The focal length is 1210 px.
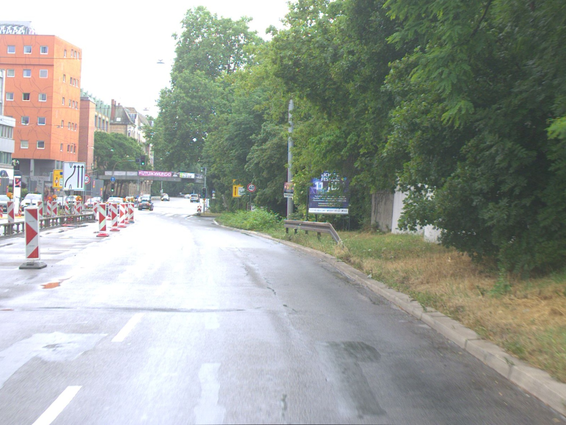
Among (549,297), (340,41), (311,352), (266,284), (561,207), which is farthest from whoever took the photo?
(340,41)

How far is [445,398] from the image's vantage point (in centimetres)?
931

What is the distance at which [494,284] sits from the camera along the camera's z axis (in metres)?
17.9

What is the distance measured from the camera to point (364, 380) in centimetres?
1016

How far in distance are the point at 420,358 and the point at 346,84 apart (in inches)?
694

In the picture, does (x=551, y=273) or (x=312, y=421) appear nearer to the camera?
(x=312, y=421)

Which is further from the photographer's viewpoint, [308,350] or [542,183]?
[542,183]

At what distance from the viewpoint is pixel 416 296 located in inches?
703

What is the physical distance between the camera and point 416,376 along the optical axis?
1051cm

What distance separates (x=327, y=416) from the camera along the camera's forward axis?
331 inches

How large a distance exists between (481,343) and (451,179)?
7.75 m

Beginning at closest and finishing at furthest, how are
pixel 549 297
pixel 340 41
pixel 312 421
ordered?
pixel 312 421 < pixel 549 297 < pixel 340 41

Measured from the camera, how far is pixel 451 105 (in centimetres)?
1868

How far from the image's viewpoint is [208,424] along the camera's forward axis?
8.07 m

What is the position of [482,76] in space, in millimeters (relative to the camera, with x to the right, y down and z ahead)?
(3018, -2038, 18305)

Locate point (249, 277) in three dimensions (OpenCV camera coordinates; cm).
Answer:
(-62, 119, 2254)

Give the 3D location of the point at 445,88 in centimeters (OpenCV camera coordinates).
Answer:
(236, -178, 1755)

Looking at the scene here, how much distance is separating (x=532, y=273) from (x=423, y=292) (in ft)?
6.32

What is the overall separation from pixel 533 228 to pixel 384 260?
7422 mm

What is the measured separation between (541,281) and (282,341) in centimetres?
606

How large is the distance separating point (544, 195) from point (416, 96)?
14.3 ft

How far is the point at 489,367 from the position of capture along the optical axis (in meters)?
11.0

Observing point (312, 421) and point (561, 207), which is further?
point (561, 207)
